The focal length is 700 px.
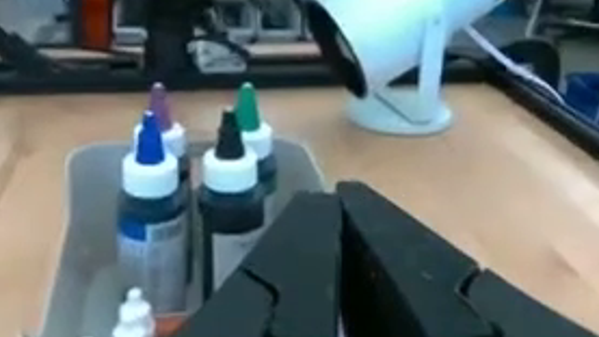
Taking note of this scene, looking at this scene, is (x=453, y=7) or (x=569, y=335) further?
(x=453, y=7)

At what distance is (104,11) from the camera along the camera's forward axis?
2.53 metres

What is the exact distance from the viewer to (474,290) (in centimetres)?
7.3

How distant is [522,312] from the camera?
68 millimetres

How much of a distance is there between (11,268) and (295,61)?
0.45m

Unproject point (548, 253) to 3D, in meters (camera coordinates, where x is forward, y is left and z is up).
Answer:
(0.481, -0.164, -0.055)

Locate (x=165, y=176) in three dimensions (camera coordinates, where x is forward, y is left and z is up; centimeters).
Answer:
(34.8, 6.7, -0.3)

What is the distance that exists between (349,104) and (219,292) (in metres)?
0.63

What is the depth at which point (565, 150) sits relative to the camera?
637 mm

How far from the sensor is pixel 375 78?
622mm

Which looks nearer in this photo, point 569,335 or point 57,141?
point 569,335

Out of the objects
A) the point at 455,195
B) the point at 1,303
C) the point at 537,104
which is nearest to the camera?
the point at 1,303

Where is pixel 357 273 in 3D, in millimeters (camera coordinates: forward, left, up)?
(88, -7, -13)

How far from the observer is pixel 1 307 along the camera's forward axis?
40.1 centimetres

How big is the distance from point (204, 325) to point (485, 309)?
0.03 m

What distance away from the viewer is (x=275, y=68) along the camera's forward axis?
78.1cm

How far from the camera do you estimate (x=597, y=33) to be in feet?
12.54

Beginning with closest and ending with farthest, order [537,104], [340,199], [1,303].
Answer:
[340,199] → [1,303] → [537,104]

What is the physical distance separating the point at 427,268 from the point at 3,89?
72.0cm

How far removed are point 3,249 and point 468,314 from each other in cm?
43.9

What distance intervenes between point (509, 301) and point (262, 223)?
0.30 m

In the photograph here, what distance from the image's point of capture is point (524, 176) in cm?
58.7

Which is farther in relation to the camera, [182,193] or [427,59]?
[427,59]
